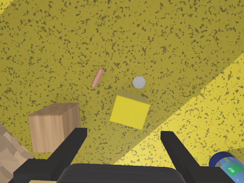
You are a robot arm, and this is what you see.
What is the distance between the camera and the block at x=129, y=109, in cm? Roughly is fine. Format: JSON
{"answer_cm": 18}
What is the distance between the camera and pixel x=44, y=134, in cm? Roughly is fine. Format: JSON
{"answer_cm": 17}
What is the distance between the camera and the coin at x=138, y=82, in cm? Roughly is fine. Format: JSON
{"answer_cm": 22}
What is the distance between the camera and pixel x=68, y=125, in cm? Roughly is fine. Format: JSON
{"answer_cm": 18}
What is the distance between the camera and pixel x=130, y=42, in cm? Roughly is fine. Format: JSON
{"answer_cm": 21}
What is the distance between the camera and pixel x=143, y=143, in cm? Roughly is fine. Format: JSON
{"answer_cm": 24}
